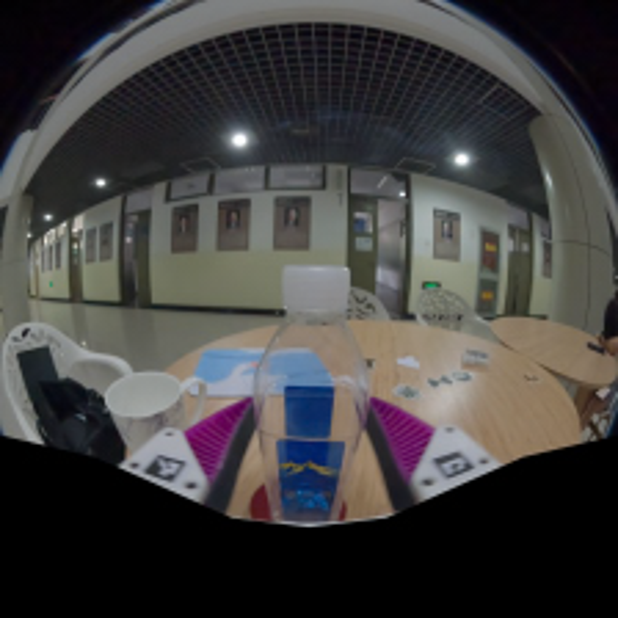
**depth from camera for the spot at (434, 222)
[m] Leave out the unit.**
3.538

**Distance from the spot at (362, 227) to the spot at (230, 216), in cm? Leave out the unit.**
213.4

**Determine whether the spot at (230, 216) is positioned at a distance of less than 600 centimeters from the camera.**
yes

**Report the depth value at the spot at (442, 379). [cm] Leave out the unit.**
54.7

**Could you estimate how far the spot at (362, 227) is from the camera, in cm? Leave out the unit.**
363.9

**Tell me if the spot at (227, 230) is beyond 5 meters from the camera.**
no

